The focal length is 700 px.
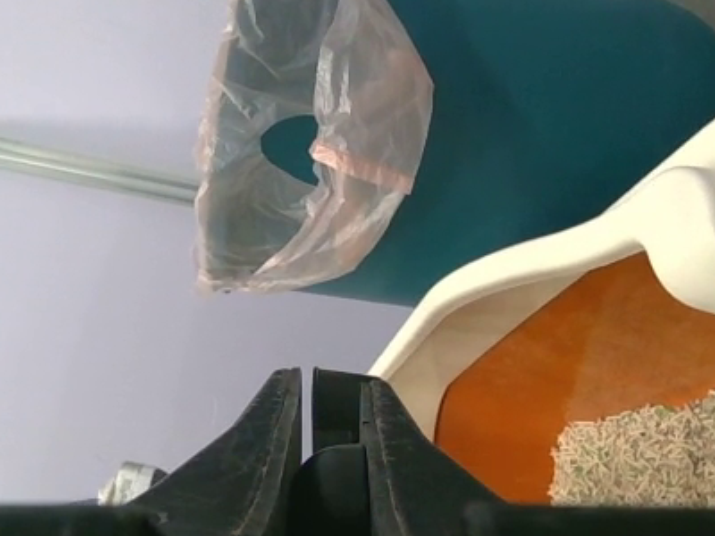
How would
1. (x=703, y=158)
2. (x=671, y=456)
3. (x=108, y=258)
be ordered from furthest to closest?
(x=108, y=258)
(x=671, y=456)
(x=703, y=158)

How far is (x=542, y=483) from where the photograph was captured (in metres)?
0.475

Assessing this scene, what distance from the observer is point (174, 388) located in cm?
87.0

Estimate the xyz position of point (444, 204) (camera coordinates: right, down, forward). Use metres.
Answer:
(0.041, -0.030, 0.338)

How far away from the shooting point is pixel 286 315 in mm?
949

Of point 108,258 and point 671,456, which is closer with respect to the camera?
point 671,456

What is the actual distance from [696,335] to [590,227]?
4.30 inches

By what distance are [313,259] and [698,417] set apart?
0.698 ft

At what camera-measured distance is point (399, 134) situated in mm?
303

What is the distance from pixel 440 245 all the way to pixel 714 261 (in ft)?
0.591

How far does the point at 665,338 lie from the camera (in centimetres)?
31.8

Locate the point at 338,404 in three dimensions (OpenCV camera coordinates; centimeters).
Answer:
(-0.4, 2.7, 13.9)

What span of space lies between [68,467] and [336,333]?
1.230ft

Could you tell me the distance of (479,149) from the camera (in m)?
0.333

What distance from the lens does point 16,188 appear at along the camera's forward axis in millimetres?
954

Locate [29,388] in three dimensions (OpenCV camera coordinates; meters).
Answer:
(-0.399, 0.147, 0.833)

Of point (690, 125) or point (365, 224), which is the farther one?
point (690, 125)

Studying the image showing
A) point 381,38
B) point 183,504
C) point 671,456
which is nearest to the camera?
point 183,504

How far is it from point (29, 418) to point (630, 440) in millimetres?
691

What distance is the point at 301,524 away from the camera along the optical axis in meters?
0.103

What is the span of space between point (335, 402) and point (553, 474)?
38.2cm

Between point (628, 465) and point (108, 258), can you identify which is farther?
point (108, 258)

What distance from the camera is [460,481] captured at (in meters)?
0.088
